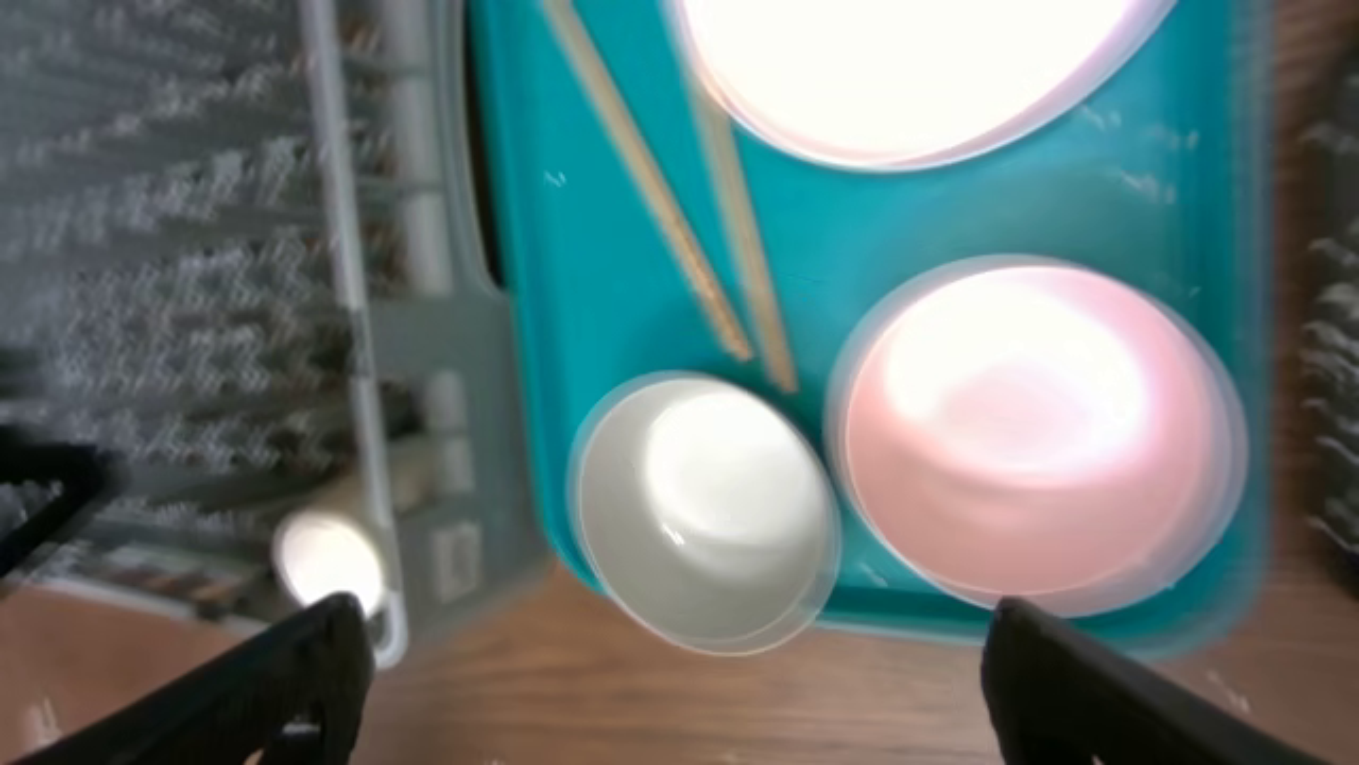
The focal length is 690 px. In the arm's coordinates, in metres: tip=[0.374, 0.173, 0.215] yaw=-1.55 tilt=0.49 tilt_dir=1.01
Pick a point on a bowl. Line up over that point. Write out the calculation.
Bowl: pixel (701, 496)
Going straight down, the gripper lands at: (876, 400)
Offset right in the image ≈ -0.086 m
Offset up in the image ≈ -0.062 m
Image right, in the arm's axes = (cos(yaw), sin(yaw)) = (cos(-1.55), sin(-1.55)) = (0.021, -1.000)
Image up, in the arm's axes = (-sin(yaw), cos(yaw)) = (1.000, 0.021)
Move = offset right × image right + offset up × image up = -0.086 × (0.021, -1.000) + (-0.062) × (1.000, 0.021) = (-0.064, 0.085) m
Target = tip + move = (0.374, 0.173) + (-0.064, 0.085) = (0.310, 0.258) m
Length of the move = √((-0.064)² + 0.085²) = 0.106 m
Lined up before moving (within 0.02 m)? 0.106 ≥ 0.02, so no
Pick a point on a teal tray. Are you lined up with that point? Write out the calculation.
Teal tray: pixel (1120, 192)
Going straight down, the gripper lands at: (876, 400)
Offset right in the image ≈ 0.077 m
Offset up in the image ≈ 0.078 m
Image right, in the arm's axes = (cos(yaw), sin(yaw)) = (cos(-1.55), sin(-1.55)) = (0.021, -1.000)
Image up, in the arm's axes = (-sin(yaw), cos(yaw)) = (1.000, 0.021)
Move = offset right × image right + offset up × image up = 0.077 × (0.021, -1.000) + 0.078 × (1.000, 0.021) = (0.080, -0.075) m
Target = tip + move = (0.374, 0.173) + (0.080, -0.075) = (0.454, 0.098) m
Length of the move = √(0.080² + (-0.075)²) = 0.110 m
Lined up (within 0.02 m)? 0.110 ≥ 0.02, so no
